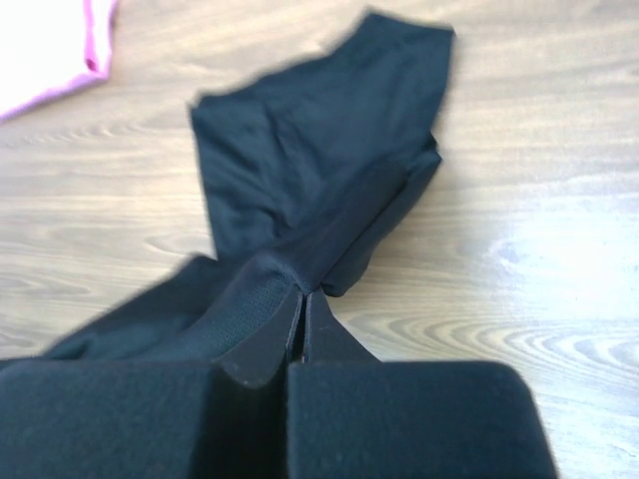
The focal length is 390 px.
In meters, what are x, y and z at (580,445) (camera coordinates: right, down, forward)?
(0.183, 0.145, 0.275)

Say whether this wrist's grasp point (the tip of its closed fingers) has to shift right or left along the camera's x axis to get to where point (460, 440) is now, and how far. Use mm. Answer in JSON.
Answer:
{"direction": "right", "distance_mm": 17}

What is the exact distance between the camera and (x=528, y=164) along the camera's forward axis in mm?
314

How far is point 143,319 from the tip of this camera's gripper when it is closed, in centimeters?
22.7

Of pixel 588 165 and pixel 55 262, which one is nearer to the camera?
pixel 588 165

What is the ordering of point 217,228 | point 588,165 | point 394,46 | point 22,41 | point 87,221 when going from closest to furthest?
point 588,165 < point 394,46 < point 217,228 < point 87,221 < point 22,41

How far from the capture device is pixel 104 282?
472mm

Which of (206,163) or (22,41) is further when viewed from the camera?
(22,41)

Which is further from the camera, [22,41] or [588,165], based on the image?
[22,41]

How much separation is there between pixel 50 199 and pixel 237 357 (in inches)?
22.94

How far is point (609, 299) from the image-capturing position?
28.1cm

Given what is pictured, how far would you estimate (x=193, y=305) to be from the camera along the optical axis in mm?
325

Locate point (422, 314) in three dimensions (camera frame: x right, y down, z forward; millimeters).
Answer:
(84, 61, 328)

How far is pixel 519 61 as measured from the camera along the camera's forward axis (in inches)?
12.90

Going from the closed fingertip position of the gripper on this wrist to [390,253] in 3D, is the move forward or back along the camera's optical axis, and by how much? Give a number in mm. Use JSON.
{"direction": "forward", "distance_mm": 197}

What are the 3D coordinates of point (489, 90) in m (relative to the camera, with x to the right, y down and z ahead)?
(0.144, -0.130, 0.334)

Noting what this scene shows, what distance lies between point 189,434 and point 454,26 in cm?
40.7

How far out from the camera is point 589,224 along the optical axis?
292 mm

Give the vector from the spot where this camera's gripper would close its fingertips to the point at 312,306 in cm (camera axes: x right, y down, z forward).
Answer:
(0.3, 0.0, -3.0)

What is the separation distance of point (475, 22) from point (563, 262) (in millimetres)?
223

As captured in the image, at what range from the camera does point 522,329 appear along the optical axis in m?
0.299

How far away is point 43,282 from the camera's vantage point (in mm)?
515

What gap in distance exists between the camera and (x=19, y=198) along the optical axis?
56.0cm

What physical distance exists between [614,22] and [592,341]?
0.249 m

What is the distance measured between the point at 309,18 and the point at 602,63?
0.277m

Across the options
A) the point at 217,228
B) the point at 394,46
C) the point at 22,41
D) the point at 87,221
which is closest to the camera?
the point at 394,46

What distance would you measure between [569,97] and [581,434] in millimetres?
255
